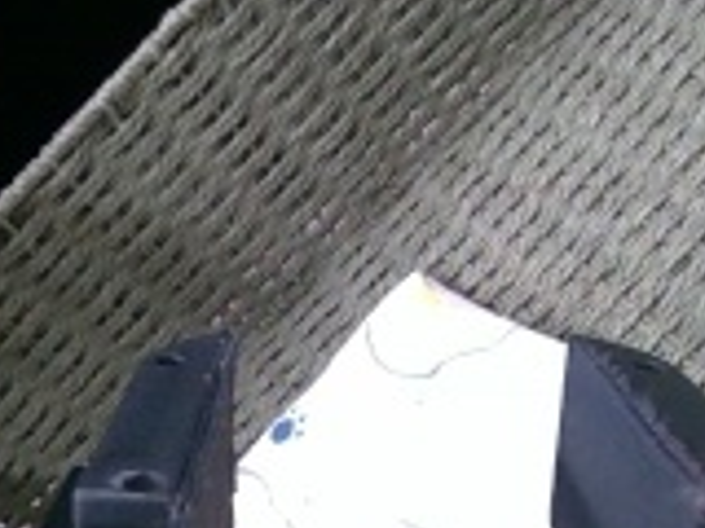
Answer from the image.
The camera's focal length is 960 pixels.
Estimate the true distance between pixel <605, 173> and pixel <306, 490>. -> About 14.5 centimetres, straight-line.
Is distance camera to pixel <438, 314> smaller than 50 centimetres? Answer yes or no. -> yes
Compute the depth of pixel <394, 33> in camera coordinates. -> Pixel <394, 33> sits about 35.2 centimetres away.
